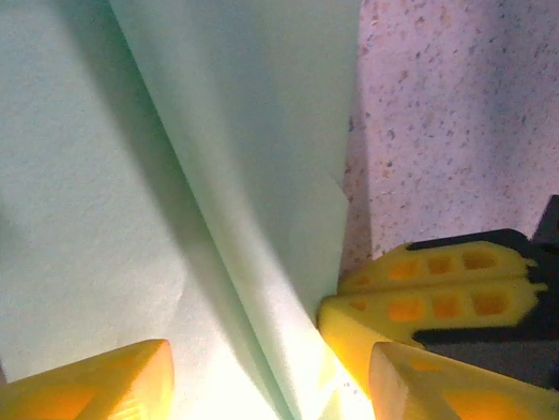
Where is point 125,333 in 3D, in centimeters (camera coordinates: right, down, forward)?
(-3.7, 2.9, 9.7)

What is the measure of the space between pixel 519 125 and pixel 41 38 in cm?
21.4

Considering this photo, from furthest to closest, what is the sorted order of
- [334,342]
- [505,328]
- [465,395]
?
[334,342], [505,328], [465,395]

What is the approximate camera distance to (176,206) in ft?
0.316

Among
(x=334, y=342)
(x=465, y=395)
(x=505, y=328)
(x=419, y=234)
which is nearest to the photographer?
(x=465, y=395)

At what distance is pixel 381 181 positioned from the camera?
14.7 centimetres

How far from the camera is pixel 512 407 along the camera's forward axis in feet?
0.220

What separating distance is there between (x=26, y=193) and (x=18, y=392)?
0.113 feet

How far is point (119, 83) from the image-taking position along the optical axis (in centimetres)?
8.0

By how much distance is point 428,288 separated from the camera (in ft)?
0.424

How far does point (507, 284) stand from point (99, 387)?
0.361 ft

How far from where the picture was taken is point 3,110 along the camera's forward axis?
0.069 metres

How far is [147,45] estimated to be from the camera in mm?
78

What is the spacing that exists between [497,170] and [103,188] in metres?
0.191

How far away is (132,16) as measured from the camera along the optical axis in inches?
2.96

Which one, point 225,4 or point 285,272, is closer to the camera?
point 225,4

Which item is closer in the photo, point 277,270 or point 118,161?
point 118,161

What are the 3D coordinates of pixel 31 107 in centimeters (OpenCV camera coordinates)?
(-4.4, -1.8, 7.1)

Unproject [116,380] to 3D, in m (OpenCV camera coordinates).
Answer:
(-0.028, 0.030, 0.071)

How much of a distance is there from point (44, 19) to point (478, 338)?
0.119m

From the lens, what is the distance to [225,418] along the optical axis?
0.130 metres

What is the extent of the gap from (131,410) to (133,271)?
0.033 meters
